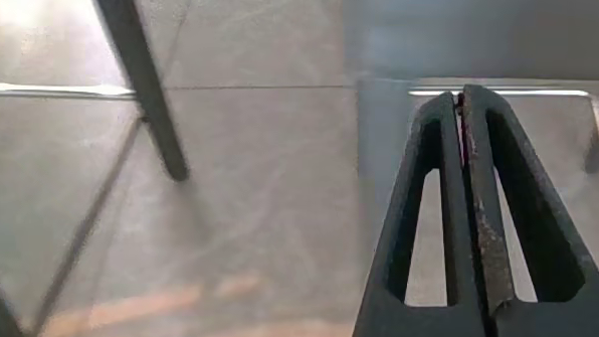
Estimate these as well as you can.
Let me know the depth of pixel (232, 103).
Answer:
128.1 cm
Please report the distance between the lens and pixel (209, 152).
Answer:
119.5 cm
Under 180 cm from the camera, pixel (216, 334)? (Y/N)
Answer:
Y
What's the distance to pixel (333, 60) from the camera position?
Answer:
134.8 cm
Which object has the greater depth, pixel (378, 157) or pixel (153, 215)?
Answer:
Pixel (153, 215)
In this picture, how far from the camera is pixel (576, 99)?
Answer:
121.3 cm
